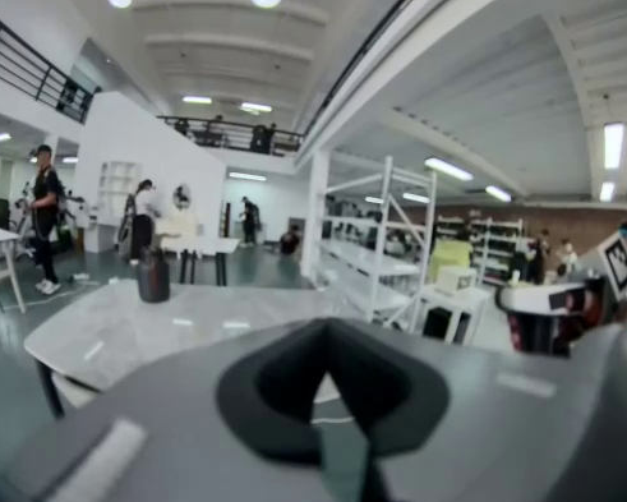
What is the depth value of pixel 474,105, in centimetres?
135.2 centimetres
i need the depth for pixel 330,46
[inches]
113.2 inches
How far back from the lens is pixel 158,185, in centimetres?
317.2 centimetres
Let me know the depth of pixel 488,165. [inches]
99.7 inches
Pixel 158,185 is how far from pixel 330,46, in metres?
4.812 metres
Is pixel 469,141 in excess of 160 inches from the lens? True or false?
false
